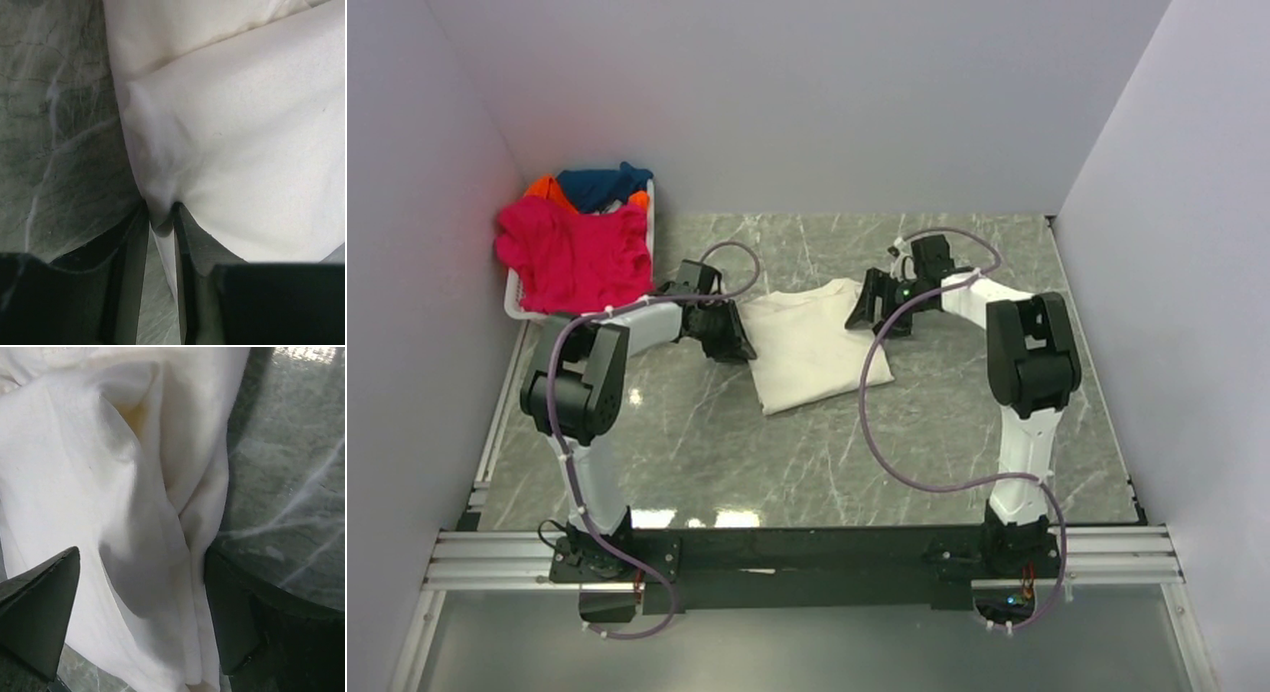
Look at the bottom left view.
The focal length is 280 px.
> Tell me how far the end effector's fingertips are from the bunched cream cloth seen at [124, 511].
roughly 4.5 cm
